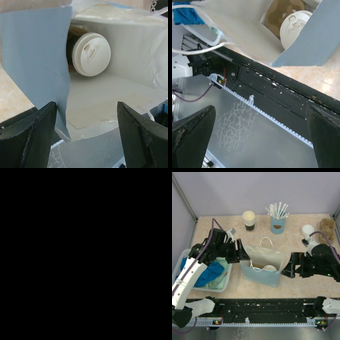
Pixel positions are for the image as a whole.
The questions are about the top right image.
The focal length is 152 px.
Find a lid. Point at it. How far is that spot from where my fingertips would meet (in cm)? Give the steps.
Where the fingertips would meet: at (260, 105), depth ≈ 14.9 cm
Lid: at (293, 24), depth ≈ 30.9 cm
Ahead = object depth − fingertip depth = 30.9 − 14.9 = 16.0 cm
Right of the fingertips ≈ 6.2 cm
Down from the fingertips ≈ -14.4 cm
Distance = √(ahead² + right² + down²) = √(16.0² + 6.2² + (-14.4)²) = 22.4 cm
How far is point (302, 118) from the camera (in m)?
0.457
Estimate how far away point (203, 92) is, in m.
0.713
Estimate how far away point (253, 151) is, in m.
0.575
